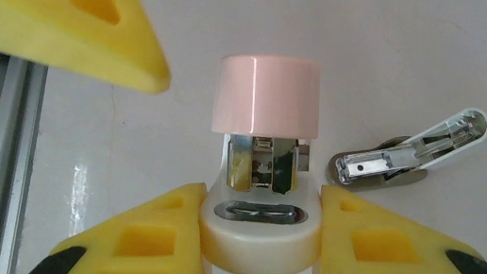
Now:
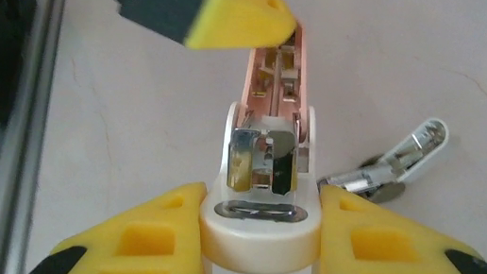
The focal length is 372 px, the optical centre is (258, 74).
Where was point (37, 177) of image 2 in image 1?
[38, 121]
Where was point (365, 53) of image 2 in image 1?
[400, 15]
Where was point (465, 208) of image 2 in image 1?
out of view
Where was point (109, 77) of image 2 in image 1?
hidden
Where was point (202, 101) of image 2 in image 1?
[216, 54]
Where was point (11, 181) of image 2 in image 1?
[12, 123]
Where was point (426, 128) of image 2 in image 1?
[463, 117]
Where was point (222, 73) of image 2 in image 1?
[240, 23]
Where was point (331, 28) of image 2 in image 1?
out of view
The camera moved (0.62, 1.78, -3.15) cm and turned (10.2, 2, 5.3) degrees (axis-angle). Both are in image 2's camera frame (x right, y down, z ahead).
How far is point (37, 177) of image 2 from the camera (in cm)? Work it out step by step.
Match in image 1: (38, 121)
Lens distortion: small
Without the rotation = (38, 121) rotated by (-10.2, -2, -5.3) degrees = (18, 215)
Disparity in y = 215 - 177 = 38 px
Pixels from centre = 215 - 74 = 141 px
Depth = (focal length * move down - pixels from centre * move ahead) / disparity = (372 * 1.78 - 141 * (-3.15)) / 38 = (662.16 - (-444.15)) / 38 = 1106.31 / 38 = 29.1 cm
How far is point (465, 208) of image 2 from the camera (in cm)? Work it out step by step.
Match in image 1: out of view, so can't triangulate
Depth by eye: about 27.8 cm
